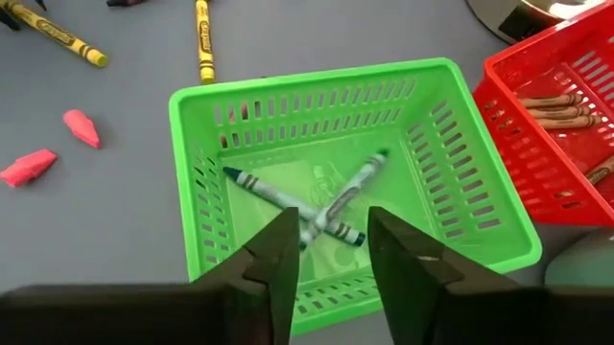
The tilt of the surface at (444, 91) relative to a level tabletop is 81 degrees.
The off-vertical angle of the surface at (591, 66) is 12 degrees.
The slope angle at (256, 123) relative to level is 80 degrees.
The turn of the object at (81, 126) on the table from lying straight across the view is 42 degrees.
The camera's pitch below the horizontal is 69 degrees.
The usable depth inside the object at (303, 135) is 5.5 cm.
